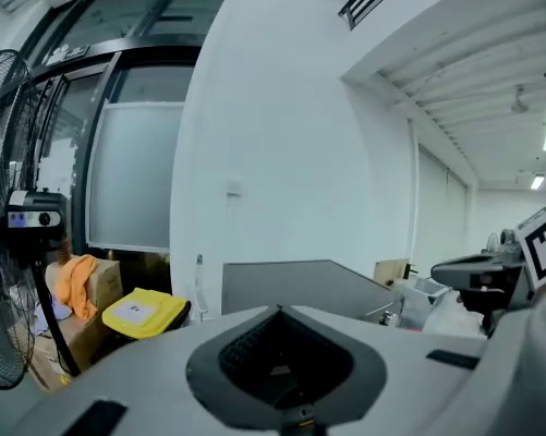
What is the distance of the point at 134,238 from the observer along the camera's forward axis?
111.2cm

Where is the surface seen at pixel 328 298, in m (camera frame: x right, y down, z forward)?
(0.175, 0.252, 0.469)

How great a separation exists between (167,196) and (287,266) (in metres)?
1.055

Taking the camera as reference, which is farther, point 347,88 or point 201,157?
point 347,88

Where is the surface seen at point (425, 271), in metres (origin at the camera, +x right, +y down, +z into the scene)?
(2.499, 0.862, 2.023)

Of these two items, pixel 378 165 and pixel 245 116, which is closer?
pixel 245 116

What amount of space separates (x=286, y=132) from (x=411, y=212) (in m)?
1.644

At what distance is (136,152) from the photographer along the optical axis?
3.506 feet

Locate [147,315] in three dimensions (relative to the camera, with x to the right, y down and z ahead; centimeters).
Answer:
(-63.7, 48.5, 63.6)

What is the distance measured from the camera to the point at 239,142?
0.977m

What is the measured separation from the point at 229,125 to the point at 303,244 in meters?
0.934

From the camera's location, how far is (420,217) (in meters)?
1.820

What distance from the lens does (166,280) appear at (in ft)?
4.841

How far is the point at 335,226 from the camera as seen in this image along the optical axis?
47.75 inches

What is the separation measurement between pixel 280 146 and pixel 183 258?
94.4cm

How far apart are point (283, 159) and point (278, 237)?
519 millimetres

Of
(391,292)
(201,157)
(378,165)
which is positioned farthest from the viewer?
(378,165)

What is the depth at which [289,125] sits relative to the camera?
1.063m

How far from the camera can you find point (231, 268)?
69.7cm

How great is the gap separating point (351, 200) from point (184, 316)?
4.667 ft

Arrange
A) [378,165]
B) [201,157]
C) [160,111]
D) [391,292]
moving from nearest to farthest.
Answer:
[391,292] → [201,157] → [160,111] → [378,165]

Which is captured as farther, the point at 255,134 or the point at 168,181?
the point at 168,181

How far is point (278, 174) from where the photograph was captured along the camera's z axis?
41.83 inches
